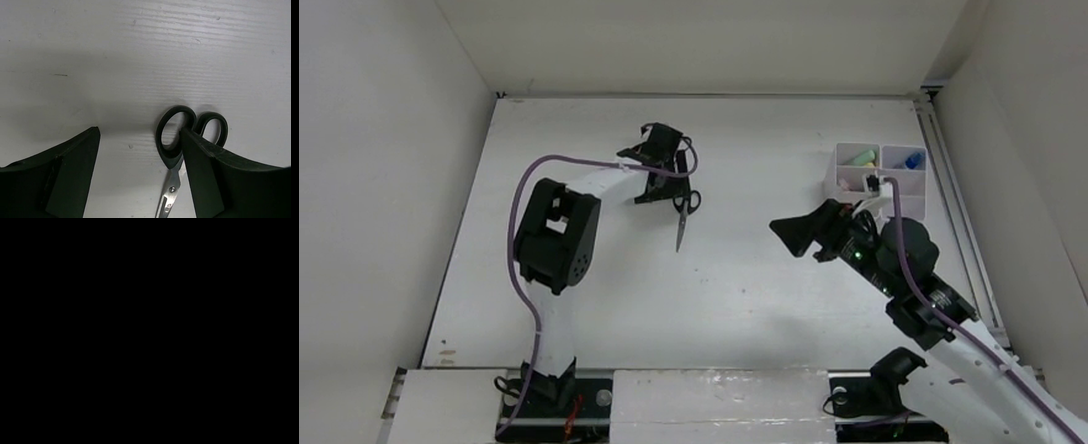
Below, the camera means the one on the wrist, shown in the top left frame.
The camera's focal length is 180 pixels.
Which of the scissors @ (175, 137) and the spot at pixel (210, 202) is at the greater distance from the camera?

the scissors @ (175, 137)

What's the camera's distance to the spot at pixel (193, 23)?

13.2 centimetres

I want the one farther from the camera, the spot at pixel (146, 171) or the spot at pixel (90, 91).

the spot at pixel (146, 171)

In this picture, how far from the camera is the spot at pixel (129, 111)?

14.8 centimetres

